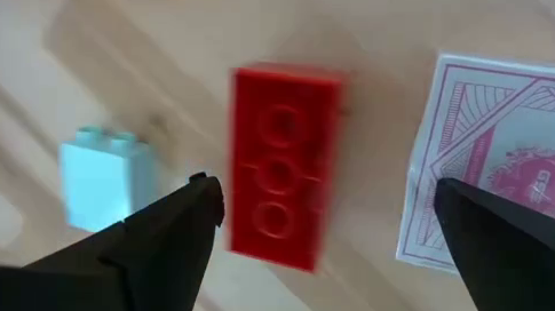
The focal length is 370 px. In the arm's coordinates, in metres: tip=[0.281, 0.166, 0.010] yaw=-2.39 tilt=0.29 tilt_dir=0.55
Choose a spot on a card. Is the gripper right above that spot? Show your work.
Card: at (534, 178)
Going straight down, the gripper lands at: (344, 162)
Gap right in the picture: about 0.059 m
Gap up in the picture: about 0.001 m
Picture right, in the arm's axes = (cos(yaw), sin(yaw)) = (cos(-2.39), sin(-2.39)) = (-0.731, -0.683)
Picture up, in the arm's axes = (-sin(yaw), cos(yaw)) = (0.683, -0.731)
Move = gap right * picture right + gap up * picture up = 0.059 * (-0.731, -0.683) + 0.001 * (0.683, -0.731) = (-0.042, -0.041) m
Target = tip + move = (0.281, 0.166) + (-0.042, -0.041) = (0.239, 0.125) m
Length of the move = sqrt((-0.042)^2 + (-0.041)^2) = 0.059 m
Lined up (within 0.02 m)? 0.059 >= 0.02, so no
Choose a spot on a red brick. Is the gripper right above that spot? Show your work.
Red brick: at (280, 178)
Going straight down, the gripper lands at: (344, 162)
Gap right in the picture: about -0.017 m
Gap up in the picture: about -0.001 m
Picture right, in the arm's axes = (cos(yaw), sin(yaw)) = (cos(-2.39), sin(-2.39)) = (-0.731, -0.683)
Picture up, in the arm's axes = (-sin(yaw), cos(yaw)) = (0.683, -0.731)
Move = gap right * picture right + gap up * picture up = -0.017 * (-0.731, -0.683) + (-0.001) * (0.683, -0.731) = (0.012, 0.012) m
Target = tip + move = (0.281, 0.166) + (0.012, 0.012) = (0.293, 0.178) m
Length of the move = sqrt(0.012^2 + 0.012^2) = 0.017 m
Lined up (within 0.02 m)? 0.017 < 0.02, so yes
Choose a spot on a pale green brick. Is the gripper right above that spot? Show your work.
Pale green brick: at (101, 184)
Going straight down, the gripper lands at: (344, 162)
Gap right in the picture: about -0.091 m
Gap up in the picture: about -0.014 m
Picture right, in the arm's axes = (cos(yaw), sin(yaw)) = (cos(-2.39), sin(-2.39)) = (-0.731, -0.683)
Picture up, in the arm's axes = (-sin(yaw), cos(yaw)) = (0.683, -0.731)
Move = gap right * picture right + gap up * picture up = -0.091 * (-0.731, -0.683) + (-0.014) * (0.683, -0.731) = (0.057, 0.072) m
Target = tip + move = (0.281, 0.166) + (0.057, 0.072) = (0.338, 0.238) m
Length of the move = sqrt(0.057^2 + 0.072^2) = 0.092 m
Lined up (within 0.02 m)? 0.092 >= 0.02, so no
